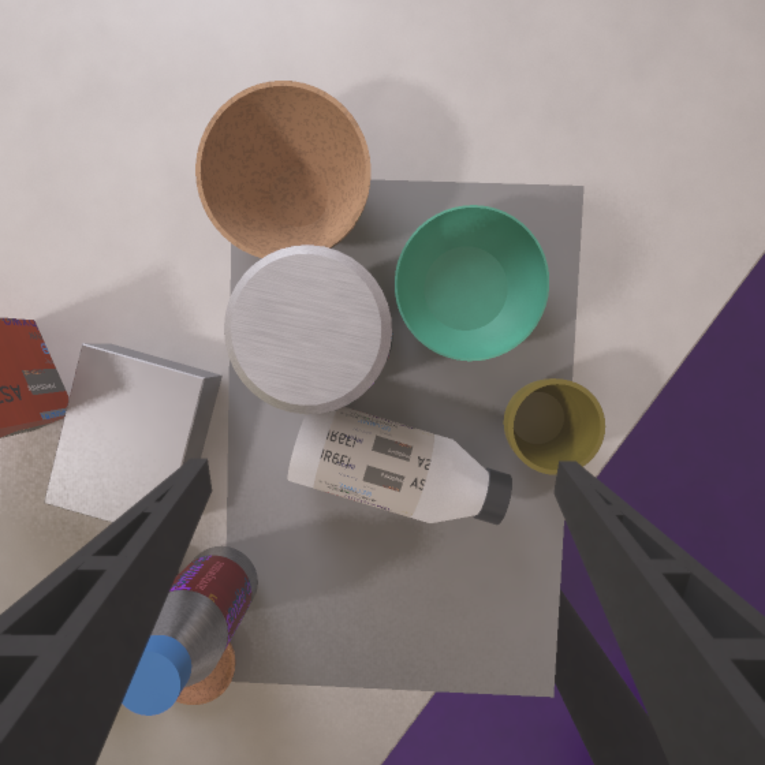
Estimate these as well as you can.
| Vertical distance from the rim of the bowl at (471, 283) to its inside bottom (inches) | 1 |
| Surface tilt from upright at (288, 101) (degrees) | 18 |
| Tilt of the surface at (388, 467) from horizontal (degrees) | 9 |
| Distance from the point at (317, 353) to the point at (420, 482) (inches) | 4 |
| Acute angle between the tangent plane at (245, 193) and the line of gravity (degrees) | 39 |
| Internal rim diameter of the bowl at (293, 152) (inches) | 3 |
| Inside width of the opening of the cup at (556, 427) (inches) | 2 |
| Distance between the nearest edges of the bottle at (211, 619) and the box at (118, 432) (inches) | 1 |
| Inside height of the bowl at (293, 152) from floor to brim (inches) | 2 |
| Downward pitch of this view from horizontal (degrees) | 86 |
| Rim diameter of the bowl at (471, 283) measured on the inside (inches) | 3 |
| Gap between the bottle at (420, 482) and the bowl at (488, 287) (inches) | 2 |
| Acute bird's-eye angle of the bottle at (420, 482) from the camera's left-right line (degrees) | 17 |
